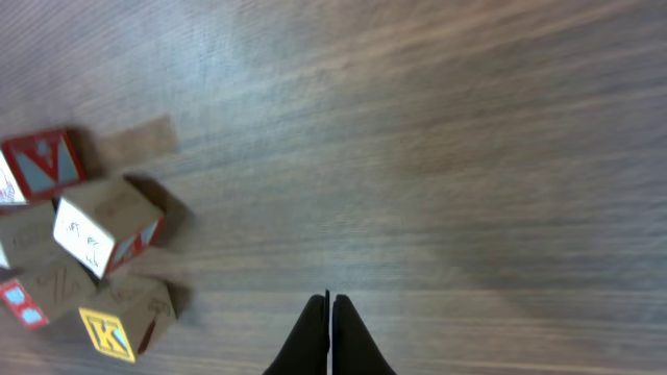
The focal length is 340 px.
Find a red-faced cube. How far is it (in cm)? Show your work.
Pixel: (40, 166)
Edges: (32, 134), (44, 198)
Size in pixels = sqrt((44 - 32)^2 + (198 - 134)^2) = 65 px
True size: about 2.9 cm
Distance = focal length * true size / size in pixels = 340 * 2.9 / 65 = 15.2 cm
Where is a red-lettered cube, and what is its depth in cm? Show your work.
Pixel: (47, 292)
Edges: (35, 268), (60, 316)
Size in pixels = sqrt((60 - 35)^2 + (316 - 268)^2) = 54 px
True size: about 3.0 cm
Distance = focal length * true size / size in pixels = 340 * 3.0 / 54 = 18.9 cm
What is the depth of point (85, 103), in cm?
15.7
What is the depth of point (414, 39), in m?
0.10
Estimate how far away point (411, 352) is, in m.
0.15
